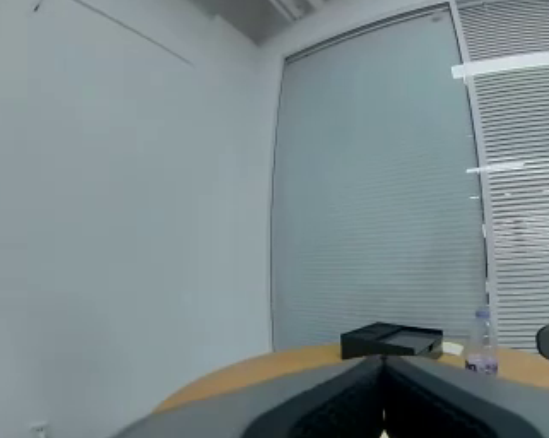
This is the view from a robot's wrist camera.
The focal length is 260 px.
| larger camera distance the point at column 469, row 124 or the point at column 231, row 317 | the point at column 231, row 317 |
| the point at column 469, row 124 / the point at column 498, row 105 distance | 15.3 cm |
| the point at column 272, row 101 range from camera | 163.4 cm |
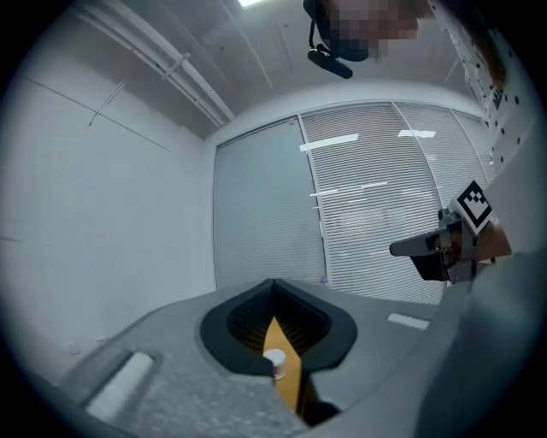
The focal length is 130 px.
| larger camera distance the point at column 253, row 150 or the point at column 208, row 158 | the point at column 208, row 158 |
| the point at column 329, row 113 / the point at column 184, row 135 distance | 176.5 cm |
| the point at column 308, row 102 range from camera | 116.0 cm |
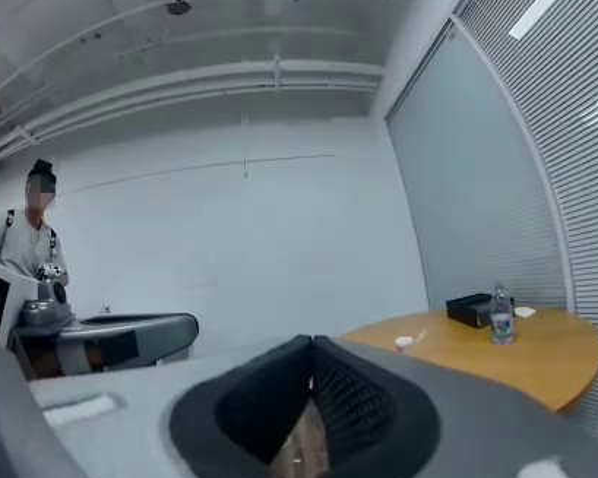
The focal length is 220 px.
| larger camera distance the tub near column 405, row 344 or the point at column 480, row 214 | the point at column 480, row 214 |
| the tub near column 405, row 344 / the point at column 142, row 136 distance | 286.0 cm |
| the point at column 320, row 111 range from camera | 216.2 cm |
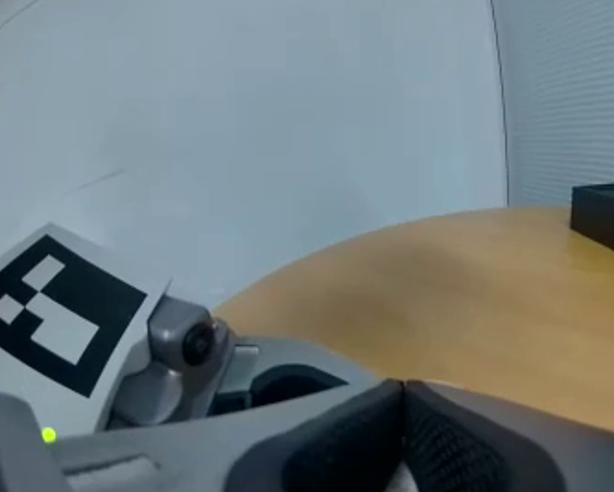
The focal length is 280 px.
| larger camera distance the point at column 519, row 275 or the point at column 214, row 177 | the point at column 214, row 177 |
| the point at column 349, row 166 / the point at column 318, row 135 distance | 18.6 cm |
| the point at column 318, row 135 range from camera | 114.1 cm |
